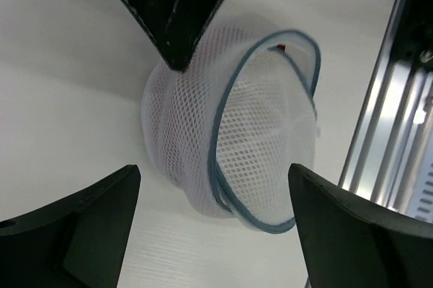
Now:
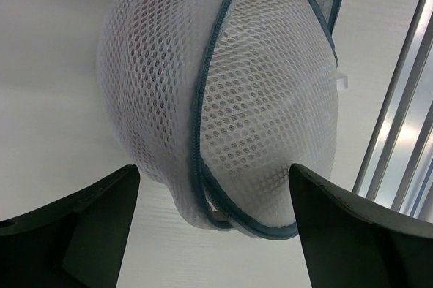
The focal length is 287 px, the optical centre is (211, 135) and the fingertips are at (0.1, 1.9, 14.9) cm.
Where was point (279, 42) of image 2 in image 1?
[272, 94]
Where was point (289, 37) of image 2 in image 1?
[279, 92]
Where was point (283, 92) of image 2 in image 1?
[272, 126]
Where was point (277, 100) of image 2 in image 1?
[267, 130]
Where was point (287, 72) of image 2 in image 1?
[275, 114]
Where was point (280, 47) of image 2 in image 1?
[272, 98]
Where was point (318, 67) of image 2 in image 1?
[298, 115]
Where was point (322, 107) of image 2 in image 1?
[299, 141]
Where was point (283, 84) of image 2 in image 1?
[272, 120]
